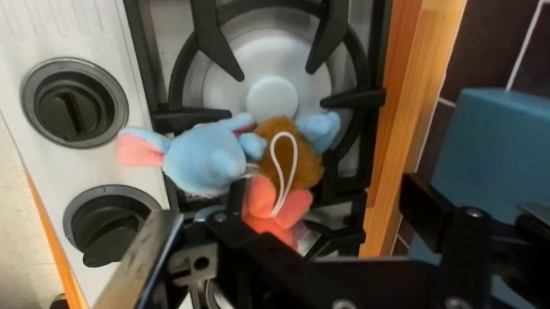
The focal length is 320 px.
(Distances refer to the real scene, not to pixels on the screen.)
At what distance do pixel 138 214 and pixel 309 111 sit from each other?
0.119 metres

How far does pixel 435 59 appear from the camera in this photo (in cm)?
22.1

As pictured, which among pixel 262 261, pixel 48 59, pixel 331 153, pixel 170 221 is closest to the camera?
pixel 262 261

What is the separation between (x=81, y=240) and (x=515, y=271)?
21.0cm

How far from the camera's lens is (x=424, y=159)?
0.257 meters

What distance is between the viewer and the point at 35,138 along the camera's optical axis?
164 millimetres

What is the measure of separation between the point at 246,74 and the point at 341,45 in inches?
2.26

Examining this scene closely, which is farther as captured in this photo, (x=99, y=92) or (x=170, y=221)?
(x=99, y=92)

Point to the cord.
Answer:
(280, 200)

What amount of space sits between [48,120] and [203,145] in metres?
0.079

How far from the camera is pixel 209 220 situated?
11.2cm

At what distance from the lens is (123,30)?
0.494ft

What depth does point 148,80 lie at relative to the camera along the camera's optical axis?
157 millimetres

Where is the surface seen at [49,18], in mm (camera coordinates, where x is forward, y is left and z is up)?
(142, 102, 62)

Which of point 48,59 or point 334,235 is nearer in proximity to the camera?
point 48,59

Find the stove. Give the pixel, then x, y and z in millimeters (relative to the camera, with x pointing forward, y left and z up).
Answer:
[271, 64], at (176, 2, 51)

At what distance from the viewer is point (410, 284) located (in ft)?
0.266

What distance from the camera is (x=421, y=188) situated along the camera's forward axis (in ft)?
0.439

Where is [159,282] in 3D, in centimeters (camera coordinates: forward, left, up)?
(8.5, 3.1, -3.4)
